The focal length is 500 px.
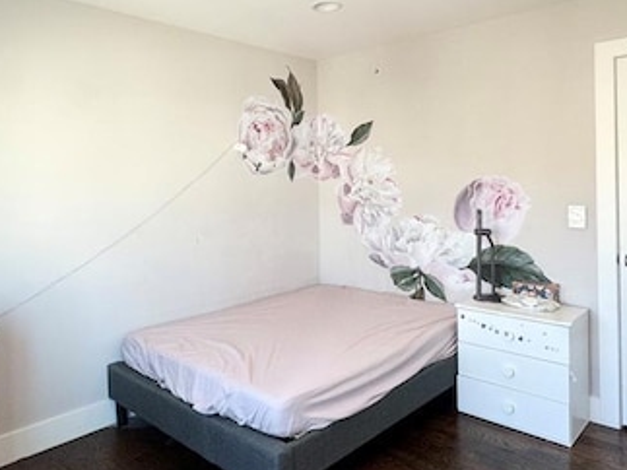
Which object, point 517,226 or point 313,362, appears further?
point 517,226

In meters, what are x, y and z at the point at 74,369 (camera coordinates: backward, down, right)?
(-2.78, 0.74, -1.34)

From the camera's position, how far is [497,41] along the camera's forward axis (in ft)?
10.6

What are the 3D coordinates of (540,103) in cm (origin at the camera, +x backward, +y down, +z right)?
(-314, -82, 137)

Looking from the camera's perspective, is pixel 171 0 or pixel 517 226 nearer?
pixel 171 0

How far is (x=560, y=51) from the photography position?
9.94 ft

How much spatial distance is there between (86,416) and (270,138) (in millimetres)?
2264

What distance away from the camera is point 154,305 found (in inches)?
124

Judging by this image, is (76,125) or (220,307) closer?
(76,125)

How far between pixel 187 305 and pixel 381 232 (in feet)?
5.19

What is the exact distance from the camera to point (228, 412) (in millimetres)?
2281

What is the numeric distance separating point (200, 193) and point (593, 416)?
270 centimetres

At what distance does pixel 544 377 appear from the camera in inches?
115

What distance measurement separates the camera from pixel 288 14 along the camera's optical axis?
9.82 feet

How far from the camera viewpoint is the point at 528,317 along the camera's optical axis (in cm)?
296

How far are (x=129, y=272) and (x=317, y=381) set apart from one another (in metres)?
1.38

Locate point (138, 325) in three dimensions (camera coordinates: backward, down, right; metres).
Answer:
(-3.07, 0.54, -1.09)

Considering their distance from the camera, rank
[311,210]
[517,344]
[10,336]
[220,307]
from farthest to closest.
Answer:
[311,210] > [220,307] > [517,344] > [10,336]

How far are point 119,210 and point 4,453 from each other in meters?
1.36

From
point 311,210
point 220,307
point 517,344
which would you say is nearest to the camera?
point 517,344

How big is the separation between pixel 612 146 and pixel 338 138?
193 cm

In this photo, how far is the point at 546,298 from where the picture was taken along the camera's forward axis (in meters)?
3.20

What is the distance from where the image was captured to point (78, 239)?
2735 mm
